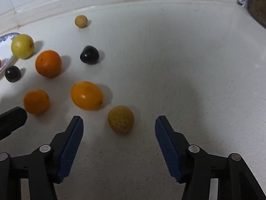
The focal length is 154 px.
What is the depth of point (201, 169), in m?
0.056
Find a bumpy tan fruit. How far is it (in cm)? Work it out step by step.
Position in the image: (120, 119)
Edge pixels: (119, 134), (122, 105)
Size in pixels = sqrt((122 - 119)**2 + (134 - 105)**2) = 29 px
Actual size ~ 2.8 cm
Distance = focal length * actual size / size in pixels = 154 * 2.8 / 29 = 14.9 cm
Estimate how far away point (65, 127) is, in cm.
16.1
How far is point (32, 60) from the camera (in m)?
0.256
